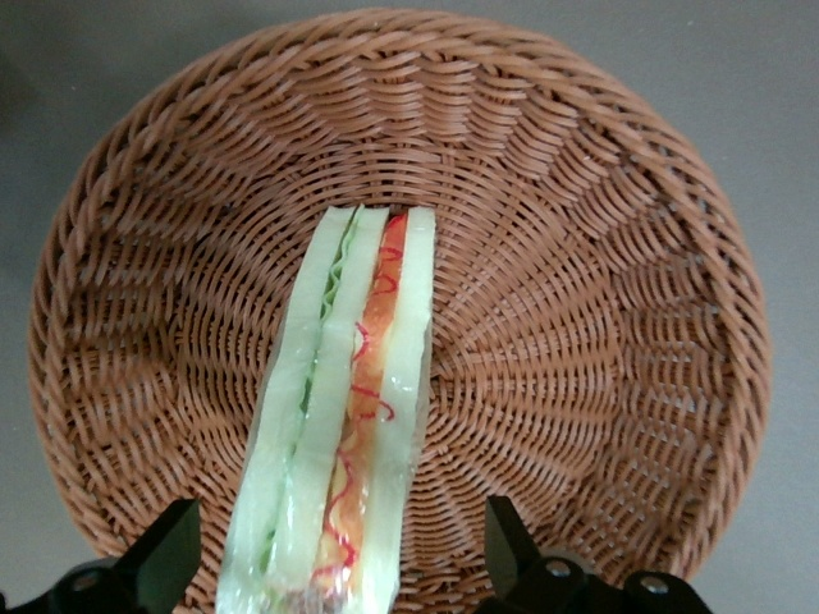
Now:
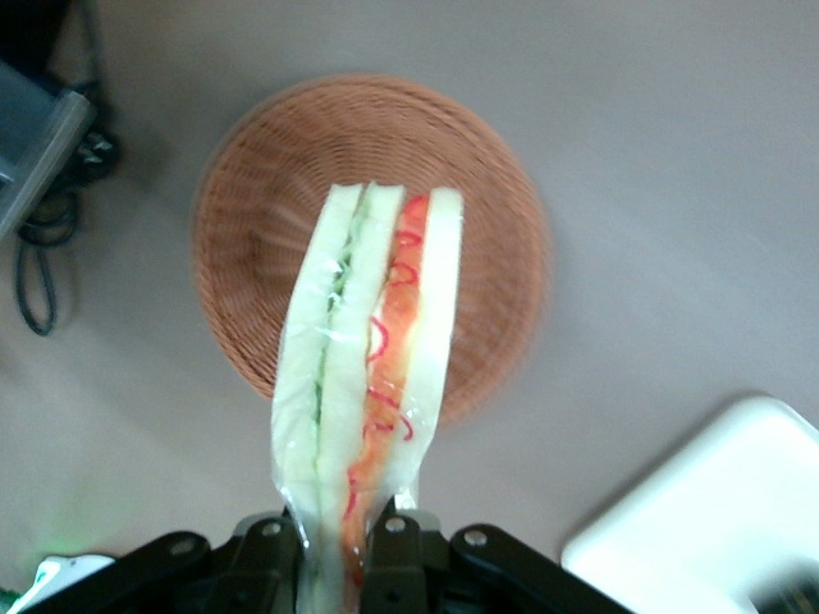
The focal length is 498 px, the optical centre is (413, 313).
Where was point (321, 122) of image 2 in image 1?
[360, 103]
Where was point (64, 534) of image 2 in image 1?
out of view
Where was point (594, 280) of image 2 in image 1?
[763, 465]
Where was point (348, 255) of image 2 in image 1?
moved
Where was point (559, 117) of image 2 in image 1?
[780, 189]
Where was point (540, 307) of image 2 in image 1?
[716, 531]
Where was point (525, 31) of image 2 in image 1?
[763, 23]
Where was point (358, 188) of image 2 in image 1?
moved
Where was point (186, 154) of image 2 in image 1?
[59, 106]
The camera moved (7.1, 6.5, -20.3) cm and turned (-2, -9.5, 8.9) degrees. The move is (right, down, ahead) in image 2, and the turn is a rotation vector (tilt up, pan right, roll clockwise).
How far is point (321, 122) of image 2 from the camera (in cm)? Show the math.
Same point in image 1: (360, 103)
Lens distortion: small
Without the rotation = (360, 103) rotated by (2, 9.5, -8.9) degrees = (409, 89)
Disparity in x = 409 - 321 = 88 px
Pixels from centre = 409 - 413 = -4 px
Depth = (focal length · move right - pixels from centre · move ahead) / disparity = (498 · 7.1 - (-4) · (-20.3)) / 88 = (3535.8 - 81.2) / 88 = 3454.6 / 88 = 39.3 cm
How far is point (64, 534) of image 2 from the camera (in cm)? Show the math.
Same point in image 1: out of view, so can't triangulate
Depth by eye ≈ 59.1 cm
